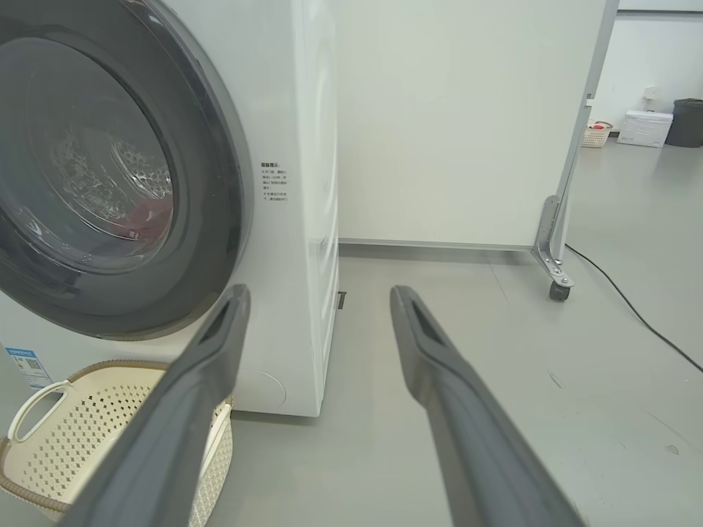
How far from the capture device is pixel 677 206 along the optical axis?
1.522m

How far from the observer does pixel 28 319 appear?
0.481m

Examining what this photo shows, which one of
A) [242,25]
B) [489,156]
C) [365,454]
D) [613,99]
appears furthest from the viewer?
[613,99]

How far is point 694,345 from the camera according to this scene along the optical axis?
0.777m

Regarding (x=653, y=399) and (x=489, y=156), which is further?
(x=489, y=156)

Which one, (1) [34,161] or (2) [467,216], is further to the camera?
(2) [467,216]

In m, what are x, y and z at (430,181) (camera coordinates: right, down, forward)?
(0.198, -0.210, 0.967)

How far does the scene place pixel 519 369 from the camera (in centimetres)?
71.1

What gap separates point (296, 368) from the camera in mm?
513

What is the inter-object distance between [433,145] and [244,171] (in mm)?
670

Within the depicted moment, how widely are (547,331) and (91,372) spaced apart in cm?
88.3

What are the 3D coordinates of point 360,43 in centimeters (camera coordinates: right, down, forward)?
(1.6, -49.1, 83.9)

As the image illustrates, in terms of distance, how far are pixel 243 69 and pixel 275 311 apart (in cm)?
27.7

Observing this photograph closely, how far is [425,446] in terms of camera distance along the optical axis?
553 mm

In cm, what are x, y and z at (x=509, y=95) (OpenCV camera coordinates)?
(35.0, -37.6, 87.5)

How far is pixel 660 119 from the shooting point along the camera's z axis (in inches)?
100.69

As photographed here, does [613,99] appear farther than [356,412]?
Yes

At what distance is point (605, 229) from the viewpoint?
4.343 feet

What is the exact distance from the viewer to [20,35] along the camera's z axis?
1.021 feet

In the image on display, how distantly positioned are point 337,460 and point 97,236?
0.486 m

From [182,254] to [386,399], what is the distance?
43.2 cm

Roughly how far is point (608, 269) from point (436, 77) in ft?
2.329

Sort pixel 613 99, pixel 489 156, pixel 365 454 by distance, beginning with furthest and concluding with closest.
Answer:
pixel 613 99, pixel 489 156, pixel 365 454
